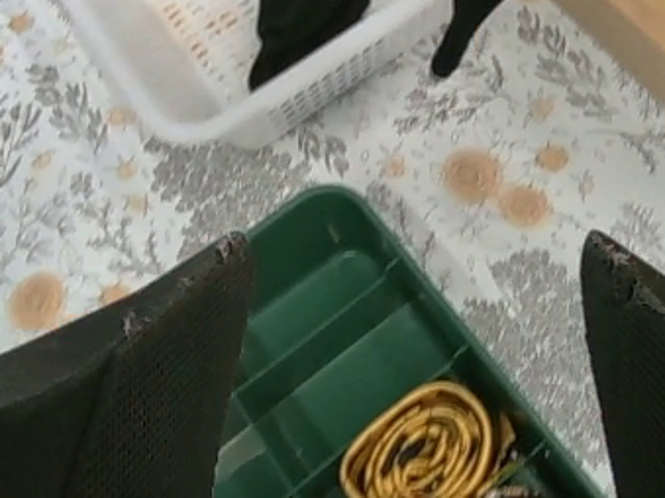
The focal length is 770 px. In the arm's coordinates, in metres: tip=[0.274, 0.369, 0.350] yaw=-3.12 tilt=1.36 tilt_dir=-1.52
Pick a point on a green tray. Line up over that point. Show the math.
Green tray: at (352, 328)
Going straight down, the gripper lands at: (486, 435)
Offset right in the picture ≈ -0.077 m
Offset up in the picture ≈ 0.064 m
Picture right, in the arm's axes = (cos(yaw), sin(yaw)) = (cos(-3.12), sin(-3.12)) = (-1.000, -0.022)
Picture up, in the arm's axes = (-sin(yaw), cos(yaw)) = (0.022, -1.000)
Move = offset right × picture right + offset up × picture up = -0.077 × (-1.000, -0.022) + 0.064 × (0.022, -1.000) = (0.078, -0.062) m
New position = tip + move = (0.274, 0.369) + (0.078, -0.062) = (0.352, 0.307) m
Length of the move = √(0.078² + (-0.062)²) = 0.100 m
Lined up to begin with (within 0.02 m)? 0.100 ≥ 0.02, so no
